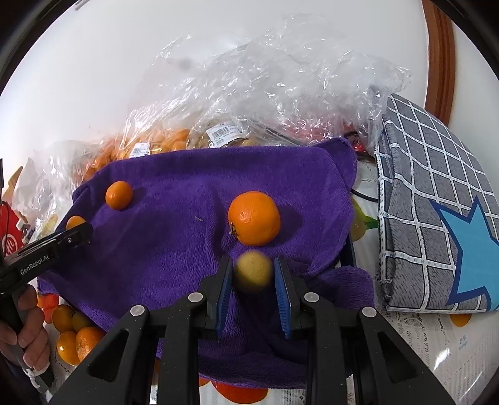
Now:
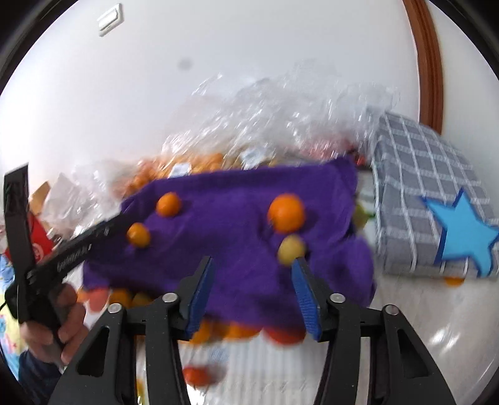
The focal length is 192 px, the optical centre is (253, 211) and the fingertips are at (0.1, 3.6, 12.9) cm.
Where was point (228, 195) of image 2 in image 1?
[188, 181]
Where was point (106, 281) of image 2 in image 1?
[54, 288]
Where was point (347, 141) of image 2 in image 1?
[346, 120]
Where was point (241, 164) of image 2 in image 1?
[208, 142]
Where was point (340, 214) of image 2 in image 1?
[333, 220]
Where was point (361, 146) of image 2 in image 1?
[363, 129]
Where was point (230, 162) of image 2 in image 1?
[196, 140]
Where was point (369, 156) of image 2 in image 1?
[372, 143]
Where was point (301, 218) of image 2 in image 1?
[274, 226]
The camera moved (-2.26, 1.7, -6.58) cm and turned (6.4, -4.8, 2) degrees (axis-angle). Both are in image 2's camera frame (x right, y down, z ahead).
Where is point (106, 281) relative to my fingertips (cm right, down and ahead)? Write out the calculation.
Match in image 1: (54, 288)
Lens distortion: too large to triangulate
Depth: about 19.0 cm
Right of the camera: about -19.7 cm
Down from the camera: about 9.4 cm
From the fingertips = (right, down, depth) - fingertips = (-19.7, 9.4, 19.0) - (0.1, 3.6, 12.9) = (-19.8, 5.8, 6.1) cm
If I closed now, would that point be between the fingertips? no
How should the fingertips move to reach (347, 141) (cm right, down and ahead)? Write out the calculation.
Match in image 1: (346, 120)
Lens distortion: too large to triangulate
Depth: about 27.0 cm
Right of the camera: about 15.4 cm
Down from the camera: about -11.5 cm
From the fingertips = (right, down, depth) - fingertips = (15.4, -11.5, 27.0) - (0.1, 3.6, 12.9) = (15.3, -15.1, 14.1) cm
If I closed now, would that point be between the fingertips? no
